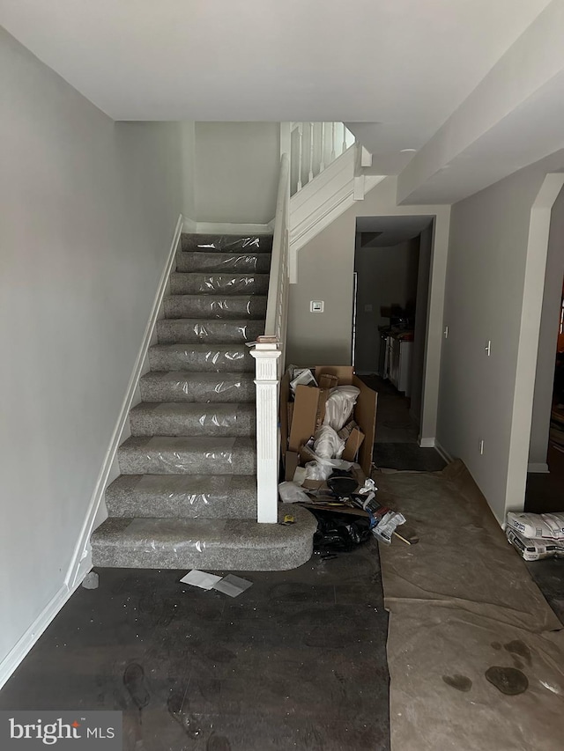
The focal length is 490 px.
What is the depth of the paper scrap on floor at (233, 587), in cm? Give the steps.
Endpoints: (214, 588), (252, 584)
Physical size ≈ 19.2 cm
Apparent size = sqrt((252 - 214)^2 + (588 - 584)^2) = 38 px
Distance from the camera = focal length * physical size / apparent size = 490 * 19.2 / 38 = 247.6 cm
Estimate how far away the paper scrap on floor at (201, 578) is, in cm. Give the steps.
Endpoints: (180, 582), (221, 576)
Physical size ≈ 21.4 cm
Apparent size = sqrt((221 - 180)^2 + (582 - 576)^2) = 41 px
Distance from the camera = focal length * physical size / apparent size = 490 * 21.4 / 41 = 255.8 cm
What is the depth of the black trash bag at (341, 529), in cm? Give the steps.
Endpoints: (313, 534), (372, 534)
Physical size ≈ 33.5 cm
Apparent size = 372 - 313 = 59 px
Distance from the camera = focal length * physical size / apparent size = 490 * 33.5 / 59 = 278.2 cm
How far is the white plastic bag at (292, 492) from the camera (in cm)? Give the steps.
Endpoints: (279, 497), (309, 498)
Physical size ≈ 19.2 cm
Apparent size = sqrt((309 - 279)^2 + (498 - 497)^2) = 30 px
Distance from the camera = focal length * physical size / apparent size = 490 * 19.2 / 30 = 313.6 cm
